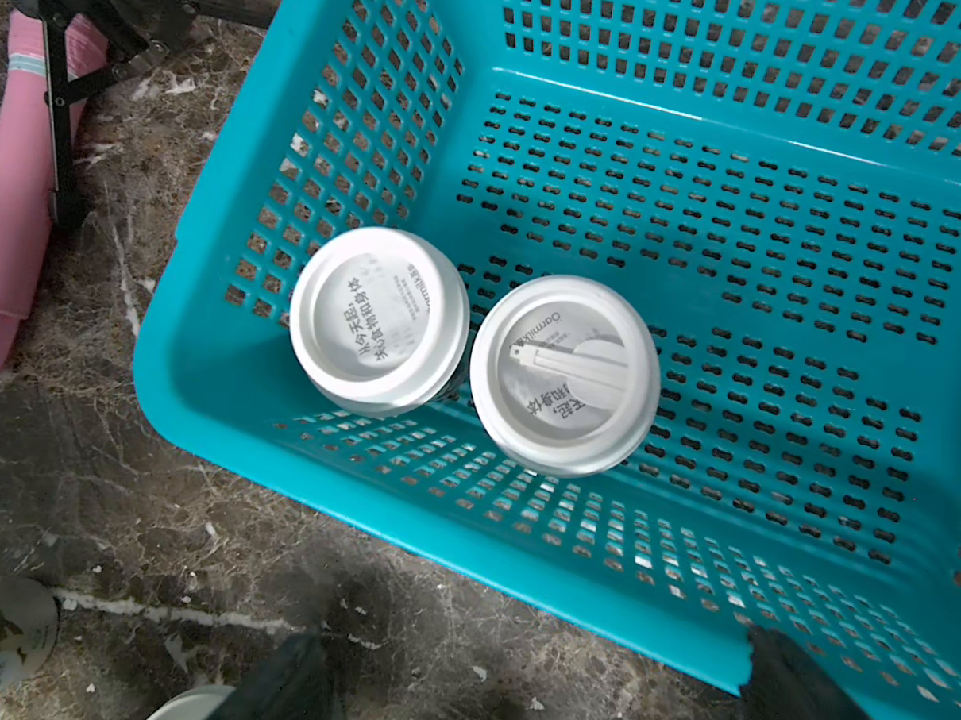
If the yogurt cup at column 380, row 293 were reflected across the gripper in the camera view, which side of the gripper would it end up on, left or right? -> Right
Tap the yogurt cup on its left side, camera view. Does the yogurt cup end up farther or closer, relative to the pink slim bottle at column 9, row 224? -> Farther
